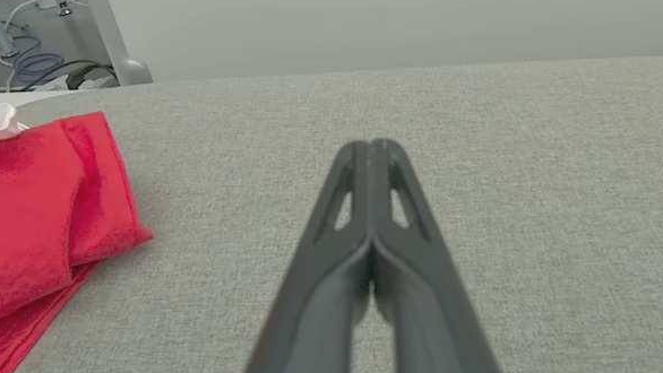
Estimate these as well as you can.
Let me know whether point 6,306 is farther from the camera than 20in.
No.
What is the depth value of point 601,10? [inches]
About 24.6in from the camera.
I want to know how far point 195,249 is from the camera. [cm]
About 32.3cm from the camera.
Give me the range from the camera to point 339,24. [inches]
Around 27.1in.
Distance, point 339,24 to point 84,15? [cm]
I'd say 115.4cm.
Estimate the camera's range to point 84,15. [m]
I'd say 1.546m.
